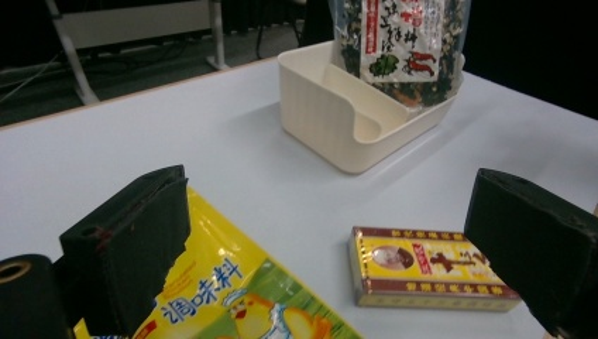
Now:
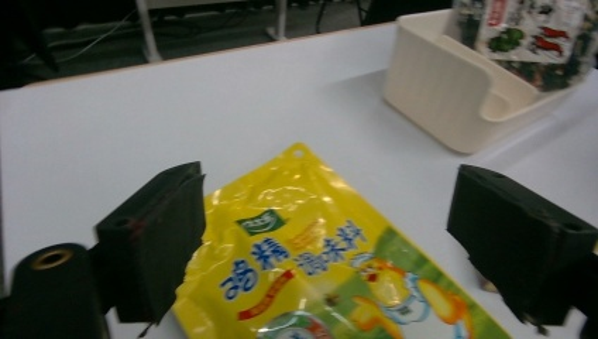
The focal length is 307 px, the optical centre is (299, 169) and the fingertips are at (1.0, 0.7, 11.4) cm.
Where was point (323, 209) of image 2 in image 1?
[203, 251]
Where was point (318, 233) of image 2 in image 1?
[193, 276]
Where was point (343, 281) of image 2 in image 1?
[210, 323]
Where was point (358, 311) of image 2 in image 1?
out of view
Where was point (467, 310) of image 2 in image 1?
[330, 331]
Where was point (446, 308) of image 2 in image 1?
[307, 334]
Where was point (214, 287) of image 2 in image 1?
out of view
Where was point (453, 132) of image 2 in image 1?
[340, 155]
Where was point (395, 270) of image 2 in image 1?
[264, 303]
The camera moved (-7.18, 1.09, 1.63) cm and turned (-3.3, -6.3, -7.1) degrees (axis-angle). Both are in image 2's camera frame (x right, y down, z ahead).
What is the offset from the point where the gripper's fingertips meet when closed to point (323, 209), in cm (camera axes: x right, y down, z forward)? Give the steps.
Match in image 1: (203, 251)
Lens distortion: small
Corrected for the turn = (203, 251) rotated by (3.3, 6.3, 7.1) degrees = (232, 220)
Shift in x = 232 - 323 = -91 px
Pixels from centre = 232 - 299 = -67 px
Depth = (focal length * move right - pixels from centre * move ahead) / shift = (307 * (-7.18) - (-67) * 1.63) / (-91) = (-2204.26 - (-109.21)) / (-91) = -2095.05 / (-91) = 23.0 cm
Right of the camera = (x - centre x) * depth / focal length = (323 - 299) * 23.0 / 307 = 1.8 cm
Down from the camera = (y - centre y) * depth / focal length = (209 - 169) * 23.0 / 307 = 3.0 cm
Offset = (right, down, depth) - fingertips = (1.8, 3.0, 23.0) - (1.0, 0.7, 11.4) = (0.8, 2.3, 11.6) cm
Between the fingers? no
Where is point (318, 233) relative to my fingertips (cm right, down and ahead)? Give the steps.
Match in image 1: (193, 276)
Lens distortion: small
Corrected for the turn = (193, 276) rotated by (3.3, 6.3, 7.1) degrees = (220, 242)
Shift in x = 220 - 318 = -98 px
Pixels from centre = 220 - 299 = -79 px
Depth = (focal length * move right - pixels from centre * move ahead) / shift = (307 * (-7.18) - (-79) * 1.63) / (-98) = (-2204.26 - (-128.77)) / (-98) = -2075.49 / (-98) = 21.2 cm
Right of the camera = (x - centre x) * depth / focal length = (318 - 299) * 21.2 / 307 = 1.3 cm
Down from the camera = (y - centre y) * depth / focal length = (233 - 169) * 21.2 / 307 = 4.4 cm
Offset = (right, down, depth) - fingertips = (1.3, 4.4, 21.2) - (1.0, 0.7, 11.4) = (0.3, 3.7, 9.8) cm
Between the fingers? no
